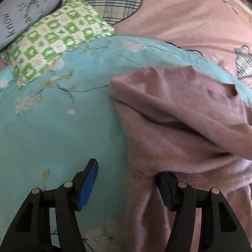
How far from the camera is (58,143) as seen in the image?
13.5cm

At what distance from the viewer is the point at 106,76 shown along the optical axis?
22.7 cm

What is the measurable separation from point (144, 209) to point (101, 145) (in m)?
0.09

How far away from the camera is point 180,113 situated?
0.423 ft

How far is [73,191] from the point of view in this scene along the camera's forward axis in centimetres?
6.8

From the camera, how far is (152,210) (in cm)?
9.2

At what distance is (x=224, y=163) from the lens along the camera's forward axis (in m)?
0.11

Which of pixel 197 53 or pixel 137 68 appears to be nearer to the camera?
pixel 137 68

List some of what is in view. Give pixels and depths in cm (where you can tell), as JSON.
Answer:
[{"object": "grey printed pillow", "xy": [1, 25]}, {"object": "turquoise floral quilt", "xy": [46, 126], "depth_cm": 14.7}, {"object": "mauve knit sweater", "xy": [182, 135], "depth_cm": 13.3}, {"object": "green-and-white checked pillow", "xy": [54, 43], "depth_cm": 22.9}]

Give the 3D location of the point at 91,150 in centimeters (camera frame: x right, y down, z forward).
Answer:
(-4.1, 2.9, 13.7)

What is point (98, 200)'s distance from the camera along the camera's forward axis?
0.337ft

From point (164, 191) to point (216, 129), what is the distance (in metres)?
0.10

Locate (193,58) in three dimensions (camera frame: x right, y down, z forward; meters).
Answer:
(0.220, -0.223, 0.304)

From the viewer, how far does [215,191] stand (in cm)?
5.9

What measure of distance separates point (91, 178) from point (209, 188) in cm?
13.5

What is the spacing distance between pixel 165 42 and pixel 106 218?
19.35 inches

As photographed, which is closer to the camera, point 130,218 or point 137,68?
point 130,218

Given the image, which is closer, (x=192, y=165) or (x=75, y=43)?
(x=192, y=165)
